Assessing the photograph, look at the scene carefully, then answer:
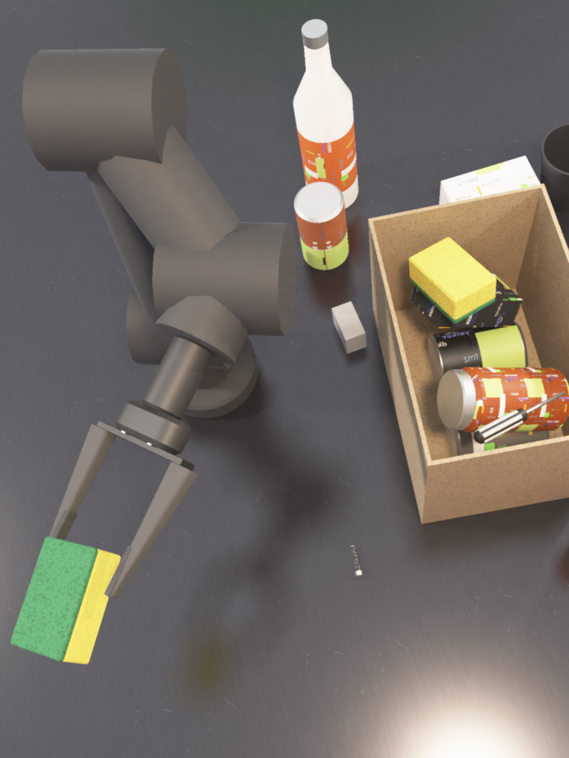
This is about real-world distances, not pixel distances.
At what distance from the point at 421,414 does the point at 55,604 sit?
535mm

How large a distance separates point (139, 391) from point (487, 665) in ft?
1.85

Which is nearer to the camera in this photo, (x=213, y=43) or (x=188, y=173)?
(x=188, y=173)

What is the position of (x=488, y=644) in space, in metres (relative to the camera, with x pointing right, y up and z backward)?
(0.232, -0.302, -0.914)

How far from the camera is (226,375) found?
1.06 m

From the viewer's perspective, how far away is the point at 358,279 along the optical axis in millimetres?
1138

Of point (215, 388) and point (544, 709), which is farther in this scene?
point (215, 388)

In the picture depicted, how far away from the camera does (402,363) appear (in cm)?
83.7

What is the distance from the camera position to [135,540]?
2.232 ft

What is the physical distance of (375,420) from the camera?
3.428ft

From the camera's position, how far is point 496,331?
0.99 meters

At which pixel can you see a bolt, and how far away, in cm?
[356,562], 96.4 cm

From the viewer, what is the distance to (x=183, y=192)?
69.6 cm

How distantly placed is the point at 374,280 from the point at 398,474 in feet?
0.80

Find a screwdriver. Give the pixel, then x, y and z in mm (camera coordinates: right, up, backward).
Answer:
[507, 422], at (233, -45, -839)

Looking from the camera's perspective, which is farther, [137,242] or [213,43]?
[213,43]

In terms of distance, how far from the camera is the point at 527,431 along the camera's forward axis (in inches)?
37.11

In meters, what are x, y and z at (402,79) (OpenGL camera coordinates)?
(0.188, 0.478, -1.283)

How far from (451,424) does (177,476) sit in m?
0.33
